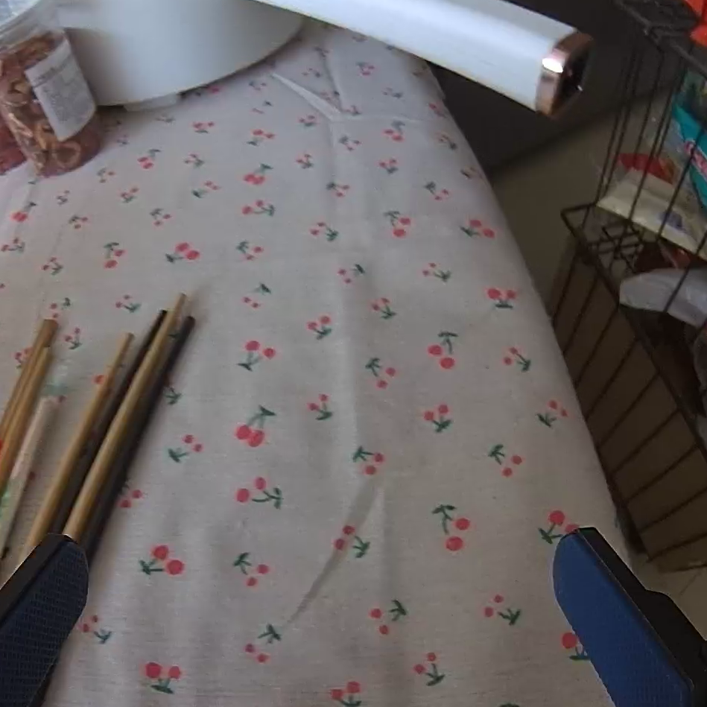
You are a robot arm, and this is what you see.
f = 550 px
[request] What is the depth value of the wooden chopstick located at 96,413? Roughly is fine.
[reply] ~9 inches
